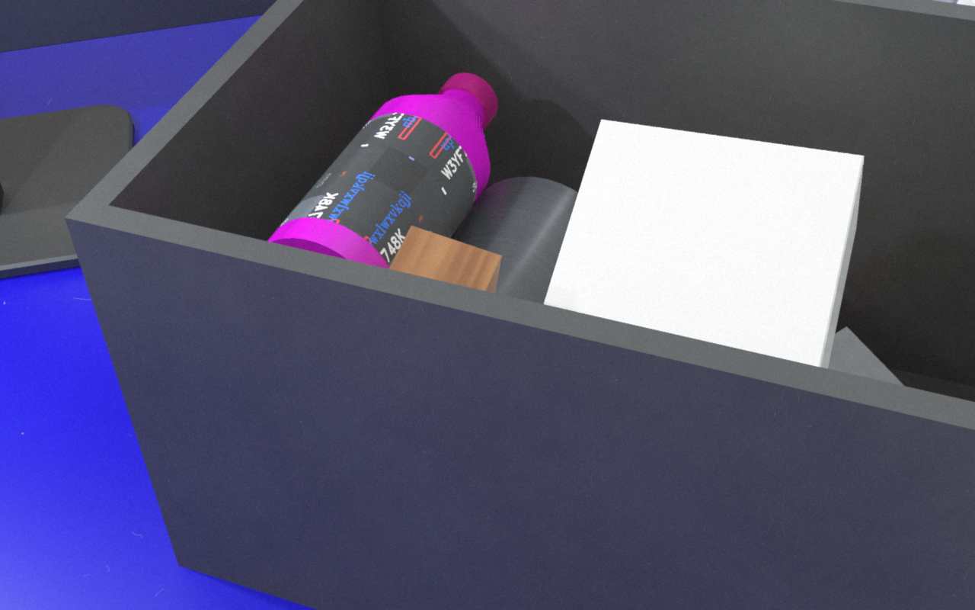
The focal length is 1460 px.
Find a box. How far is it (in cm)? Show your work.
Location: (712, 239)
Opposite edges: (575, 201), (849, 263)
Span in the image = sqrt((849 - 575)^2 + (263 - 201)^2) = 281 px
True span: about 11.8 cm
Depth = focal length * true span / span in the image = 1460 * 11.8 / 281 = 61.3 cm
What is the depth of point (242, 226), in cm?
68.6
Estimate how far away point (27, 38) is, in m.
0.885
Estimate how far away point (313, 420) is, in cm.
60.0
